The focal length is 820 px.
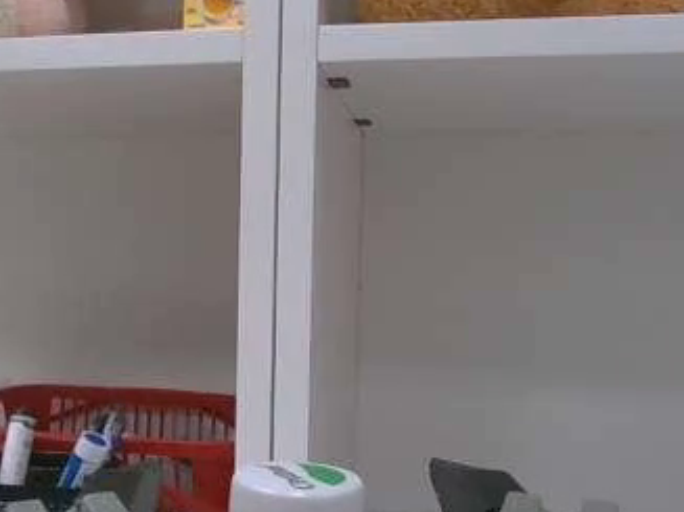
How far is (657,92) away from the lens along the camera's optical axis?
1.594ft

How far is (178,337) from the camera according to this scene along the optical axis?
66.8 cm

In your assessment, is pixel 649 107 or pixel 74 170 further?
pixel 74 170

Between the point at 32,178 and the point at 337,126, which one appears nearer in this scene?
the point at 337,126

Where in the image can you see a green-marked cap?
(293, 506)

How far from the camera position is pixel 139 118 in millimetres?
575

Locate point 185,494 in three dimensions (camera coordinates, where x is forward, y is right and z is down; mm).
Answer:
(481, -94, 144)

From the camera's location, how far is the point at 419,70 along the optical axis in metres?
0.433

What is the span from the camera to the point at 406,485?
64.3 centimetres

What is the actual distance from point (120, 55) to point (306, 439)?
8.72 inches

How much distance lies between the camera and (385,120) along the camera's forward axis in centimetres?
58.6

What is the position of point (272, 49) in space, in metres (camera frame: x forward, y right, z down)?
(0.416, -0.035, -0.104)

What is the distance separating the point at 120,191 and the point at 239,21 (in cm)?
27.0

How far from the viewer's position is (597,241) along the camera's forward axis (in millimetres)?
627

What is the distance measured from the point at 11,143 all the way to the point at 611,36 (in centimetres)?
49.8

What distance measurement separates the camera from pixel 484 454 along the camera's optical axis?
0.635 m

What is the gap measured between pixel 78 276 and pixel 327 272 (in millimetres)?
298

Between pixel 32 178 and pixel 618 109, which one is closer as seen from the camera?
pixel 618 109
